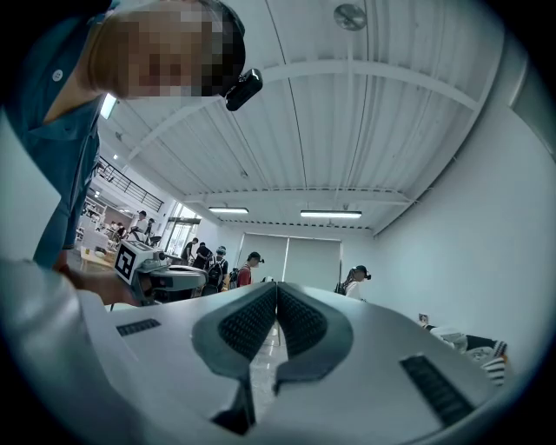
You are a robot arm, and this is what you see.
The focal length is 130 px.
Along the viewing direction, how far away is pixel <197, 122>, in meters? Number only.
1.28
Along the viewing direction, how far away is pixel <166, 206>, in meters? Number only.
5.98
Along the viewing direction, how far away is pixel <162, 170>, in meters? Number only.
2.22
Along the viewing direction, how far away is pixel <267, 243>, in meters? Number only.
4.29
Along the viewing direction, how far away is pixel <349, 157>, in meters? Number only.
1.52
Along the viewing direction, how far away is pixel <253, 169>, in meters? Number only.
2.03
